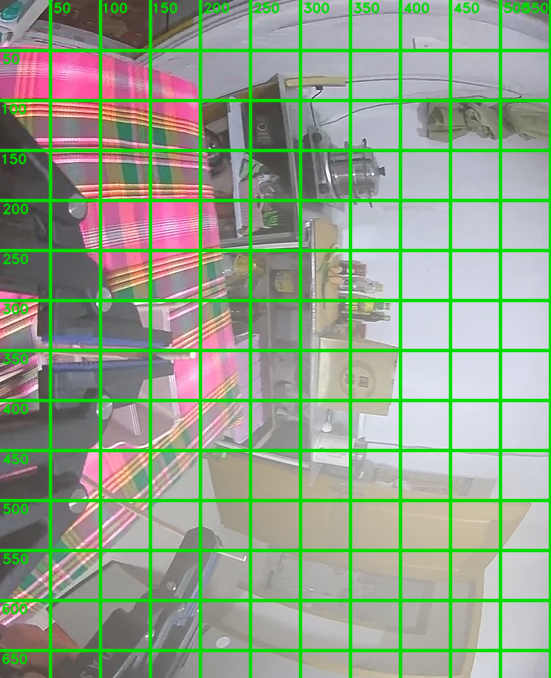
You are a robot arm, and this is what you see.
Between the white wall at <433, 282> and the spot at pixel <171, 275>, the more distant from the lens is the white wall at <433, 282>.
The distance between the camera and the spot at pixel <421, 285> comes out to 1.35m.
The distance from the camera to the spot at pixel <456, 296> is 1.29m.
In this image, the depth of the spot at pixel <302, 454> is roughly 1.46m.
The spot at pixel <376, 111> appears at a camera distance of 1.16m.
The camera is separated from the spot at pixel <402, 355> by 1.48m.
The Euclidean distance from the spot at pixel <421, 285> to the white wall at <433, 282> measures 0.07m.
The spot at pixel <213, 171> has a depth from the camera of 1.30m.
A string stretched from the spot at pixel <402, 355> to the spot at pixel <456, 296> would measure 0.42m.
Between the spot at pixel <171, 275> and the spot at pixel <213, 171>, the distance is 1.10m.
